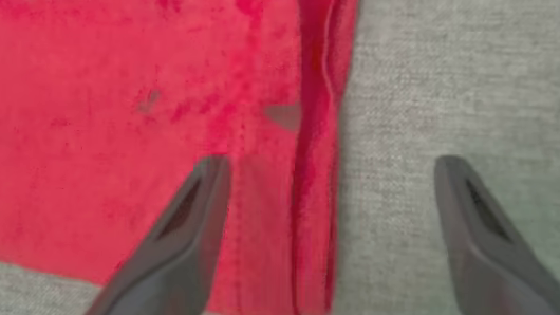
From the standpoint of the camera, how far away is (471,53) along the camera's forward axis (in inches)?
4.46

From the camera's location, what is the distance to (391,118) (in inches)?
4.65

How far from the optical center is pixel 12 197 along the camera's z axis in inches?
5.82

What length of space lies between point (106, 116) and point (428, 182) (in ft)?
0.28

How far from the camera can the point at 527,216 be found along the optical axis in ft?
0.36

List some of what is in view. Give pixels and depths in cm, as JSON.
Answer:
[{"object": "red hem", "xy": [287, 81], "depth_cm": 11.7}]

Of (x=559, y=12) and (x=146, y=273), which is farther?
(x=559, y=12)

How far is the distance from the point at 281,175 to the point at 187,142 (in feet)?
0.09

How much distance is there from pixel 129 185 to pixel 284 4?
0.06 metres

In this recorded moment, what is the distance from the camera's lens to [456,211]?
3.41 inches

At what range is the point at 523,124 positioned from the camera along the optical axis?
10.9 cm

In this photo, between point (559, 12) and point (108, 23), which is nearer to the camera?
point (559, 12)

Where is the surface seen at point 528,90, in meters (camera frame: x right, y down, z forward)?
(0.055, -0.015, 0.109)

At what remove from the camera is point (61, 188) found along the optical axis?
0.14 m

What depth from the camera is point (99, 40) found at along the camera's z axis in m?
0.14

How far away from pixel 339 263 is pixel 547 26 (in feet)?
0.23

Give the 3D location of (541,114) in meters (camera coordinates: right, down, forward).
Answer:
(0.058, -0.010, 0.108)

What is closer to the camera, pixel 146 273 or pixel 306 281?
pixel 146 273
